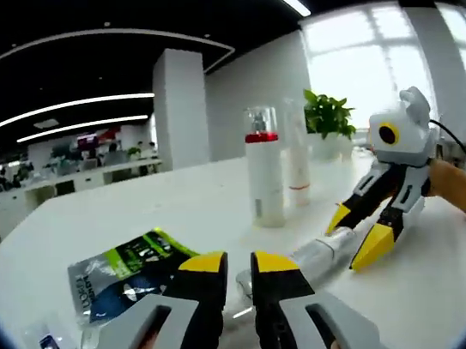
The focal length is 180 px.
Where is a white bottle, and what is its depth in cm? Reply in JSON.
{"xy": [263, 148], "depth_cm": 22.9}
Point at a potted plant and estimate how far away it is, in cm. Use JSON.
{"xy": [327, 123], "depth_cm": 79.7}
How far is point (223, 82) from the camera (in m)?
3.481
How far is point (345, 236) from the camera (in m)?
0.141
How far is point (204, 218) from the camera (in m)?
0.300
